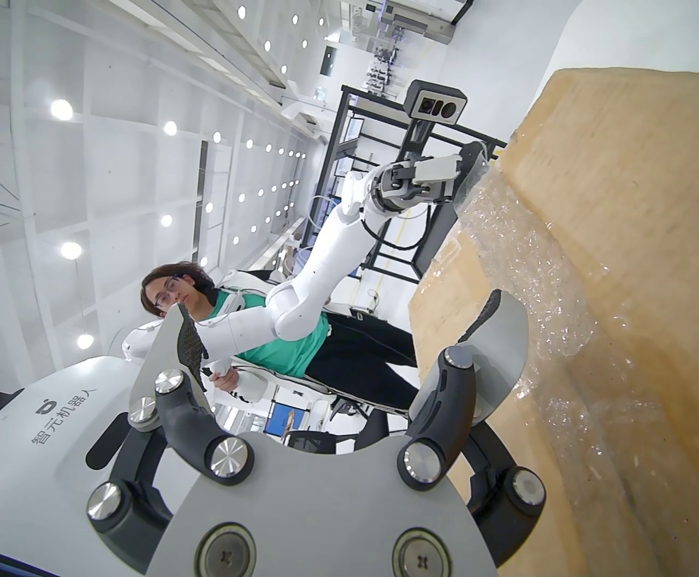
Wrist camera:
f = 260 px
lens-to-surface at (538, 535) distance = 9.9 cm.
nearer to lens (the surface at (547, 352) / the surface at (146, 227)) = The surface at (547, 352).
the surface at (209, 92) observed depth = 406.2 cm.
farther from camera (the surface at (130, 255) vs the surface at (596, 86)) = The surface at (130, 255).
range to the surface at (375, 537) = 4.8 cm.
